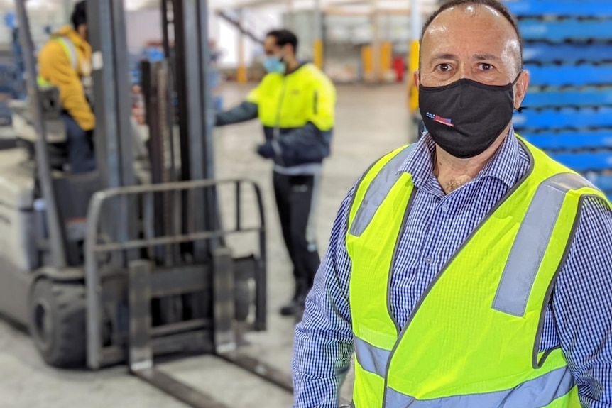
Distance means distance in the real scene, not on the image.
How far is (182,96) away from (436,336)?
359cm

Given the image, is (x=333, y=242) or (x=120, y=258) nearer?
(x=333, y=242)

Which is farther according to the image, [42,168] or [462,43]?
[42,168]

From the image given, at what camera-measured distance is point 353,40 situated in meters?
35.9

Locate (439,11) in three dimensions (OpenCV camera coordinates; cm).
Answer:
(26, -38, 154)

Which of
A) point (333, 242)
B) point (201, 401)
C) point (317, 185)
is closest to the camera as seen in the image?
point (333, 242)

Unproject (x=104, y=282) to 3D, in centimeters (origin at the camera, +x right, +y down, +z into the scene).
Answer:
(-114, 44, 443)

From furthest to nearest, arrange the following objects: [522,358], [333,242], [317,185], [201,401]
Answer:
[317,185] > [201,401] > [333,242] > [522,358]

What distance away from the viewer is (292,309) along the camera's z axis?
220 inches

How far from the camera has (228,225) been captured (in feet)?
27.4

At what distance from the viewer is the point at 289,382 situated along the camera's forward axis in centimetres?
439

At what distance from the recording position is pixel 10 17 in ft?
46.1

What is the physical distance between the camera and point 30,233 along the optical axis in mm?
4984

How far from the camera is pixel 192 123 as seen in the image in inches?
187

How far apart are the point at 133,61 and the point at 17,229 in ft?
31.1

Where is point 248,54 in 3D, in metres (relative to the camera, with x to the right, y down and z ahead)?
(-2.79, -7.27, 38.34)

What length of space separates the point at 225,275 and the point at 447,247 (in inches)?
137

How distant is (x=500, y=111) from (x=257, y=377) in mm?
3325

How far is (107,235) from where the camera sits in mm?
4750

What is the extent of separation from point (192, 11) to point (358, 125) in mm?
12433

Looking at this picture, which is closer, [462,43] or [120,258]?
[462,43]

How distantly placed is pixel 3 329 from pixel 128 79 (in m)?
2.06

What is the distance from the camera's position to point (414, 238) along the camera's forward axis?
1.48 metres
